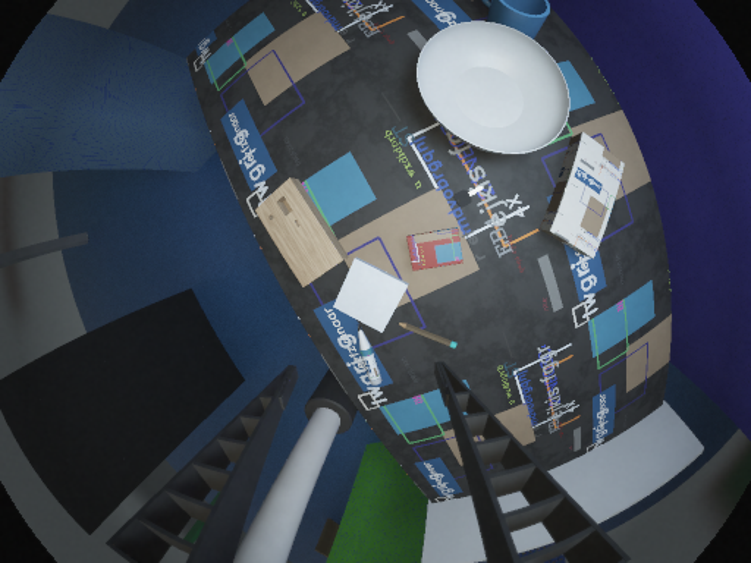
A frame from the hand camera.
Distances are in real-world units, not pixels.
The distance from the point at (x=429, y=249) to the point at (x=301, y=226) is 17 cm.
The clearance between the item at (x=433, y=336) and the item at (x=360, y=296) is 1 cm.
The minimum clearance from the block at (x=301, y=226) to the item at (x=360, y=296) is 1 cm.
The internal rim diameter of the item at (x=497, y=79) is 18 cm.
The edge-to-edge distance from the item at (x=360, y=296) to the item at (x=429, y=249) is 2 cm.
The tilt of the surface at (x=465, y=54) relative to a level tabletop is 30 deg.
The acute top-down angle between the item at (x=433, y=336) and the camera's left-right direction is 20 deg.
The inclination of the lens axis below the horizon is 71 deg.
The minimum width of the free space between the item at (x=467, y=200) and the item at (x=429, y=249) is 3 cm.
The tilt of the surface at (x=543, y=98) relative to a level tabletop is 36 deg.
